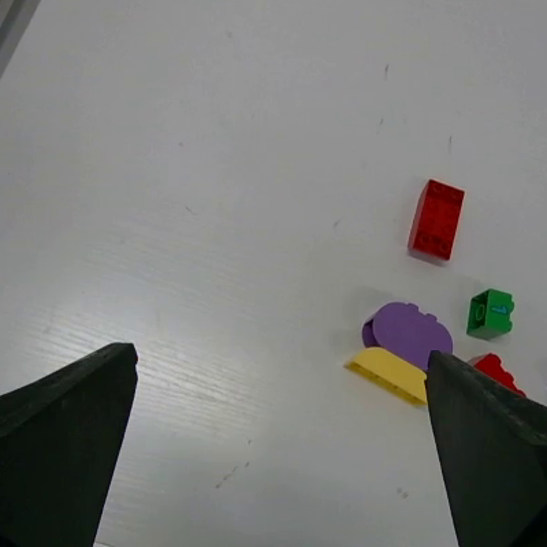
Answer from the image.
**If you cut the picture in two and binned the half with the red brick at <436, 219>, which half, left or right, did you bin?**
Right.

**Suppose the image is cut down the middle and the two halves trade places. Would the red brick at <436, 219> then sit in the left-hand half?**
Yes.

